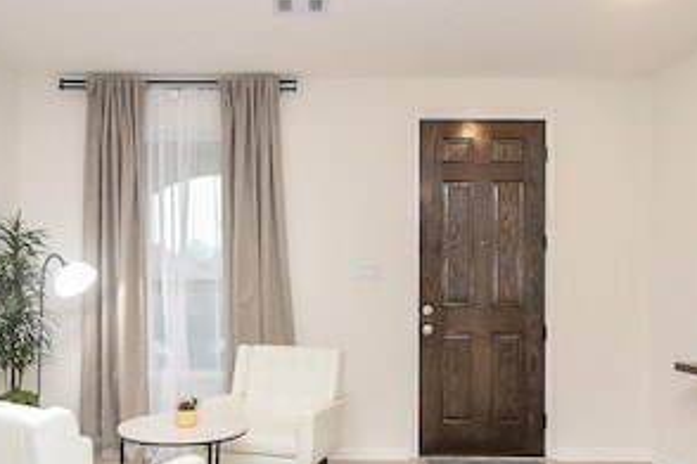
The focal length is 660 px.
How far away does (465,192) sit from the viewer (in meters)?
4.89

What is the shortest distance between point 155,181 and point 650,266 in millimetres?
3589

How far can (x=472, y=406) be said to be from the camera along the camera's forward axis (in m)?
4.77

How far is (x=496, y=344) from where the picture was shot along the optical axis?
15.8 ft

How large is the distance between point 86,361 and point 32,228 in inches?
40.3

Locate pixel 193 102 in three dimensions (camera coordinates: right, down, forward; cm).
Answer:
(-111, -91, 473)

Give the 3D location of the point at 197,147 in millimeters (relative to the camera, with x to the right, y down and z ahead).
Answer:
(-1078, -587, 4704)

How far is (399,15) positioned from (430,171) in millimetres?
1410

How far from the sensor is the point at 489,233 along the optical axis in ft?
16.0

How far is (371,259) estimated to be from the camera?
15.7 ft

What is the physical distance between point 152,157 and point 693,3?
3.41m

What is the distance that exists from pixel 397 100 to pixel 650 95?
6.00 ft

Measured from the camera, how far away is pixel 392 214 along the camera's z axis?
483 cm

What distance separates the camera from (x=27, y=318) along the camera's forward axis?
400 cm

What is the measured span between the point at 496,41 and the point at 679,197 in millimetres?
1625

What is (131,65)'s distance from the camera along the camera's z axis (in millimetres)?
4489

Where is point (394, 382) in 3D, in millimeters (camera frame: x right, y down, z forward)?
(322, 1090, 4743)

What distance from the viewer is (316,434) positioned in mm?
3540
